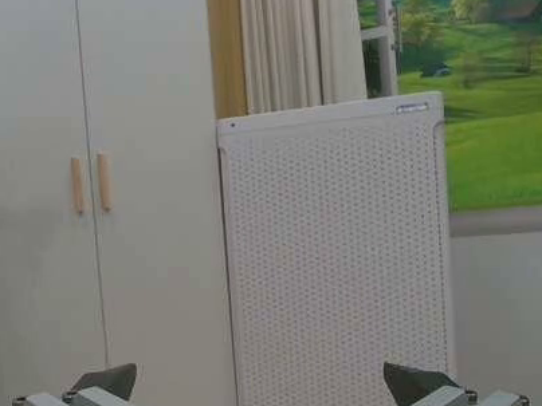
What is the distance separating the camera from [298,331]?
4.327 feet

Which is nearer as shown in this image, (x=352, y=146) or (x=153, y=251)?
(x=352, y=146)

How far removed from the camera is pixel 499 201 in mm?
1725

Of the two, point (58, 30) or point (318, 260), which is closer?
point (318, 260)

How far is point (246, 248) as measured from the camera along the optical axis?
1.354 m

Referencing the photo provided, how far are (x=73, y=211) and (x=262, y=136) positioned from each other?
0.606 m

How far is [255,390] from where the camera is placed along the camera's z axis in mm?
1340

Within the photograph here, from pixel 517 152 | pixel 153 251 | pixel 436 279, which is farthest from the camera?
pixel 517 152

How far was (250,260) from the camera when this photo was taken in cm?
135.0

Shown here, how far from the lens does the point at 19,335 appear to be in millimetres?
1546

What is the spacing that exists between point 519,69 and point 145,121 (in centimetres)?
115.3

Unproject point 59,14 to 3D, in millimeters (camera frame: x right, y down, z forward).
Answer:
(-607, -540, 1523)

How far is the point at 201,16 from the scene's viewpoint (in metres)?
1.428

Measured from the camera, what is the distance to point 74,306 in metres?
1.504

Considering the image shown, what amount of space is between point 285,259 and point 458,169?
2.429 feet

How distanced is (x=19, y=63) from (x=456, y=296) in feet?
5.019

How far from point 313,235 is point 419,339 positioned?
355 mm

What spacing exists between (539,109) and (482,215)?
359mm

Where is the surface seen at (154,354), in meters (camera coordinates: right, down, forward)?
(-0.330, 0.432, 1.446)

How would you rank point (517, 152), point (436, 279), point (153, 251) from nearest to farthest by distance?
1. point (436, 279)
2. point (153, 251)
3. point (517, 152)

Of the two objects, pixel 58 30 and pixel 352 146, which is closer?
pixel 352 146

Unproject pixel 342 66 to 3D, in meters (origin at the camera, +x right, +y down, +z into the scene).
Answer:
(0.215, -0.413, 1.677)

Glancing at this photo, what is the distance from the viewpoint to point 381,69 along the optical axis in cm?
181.2
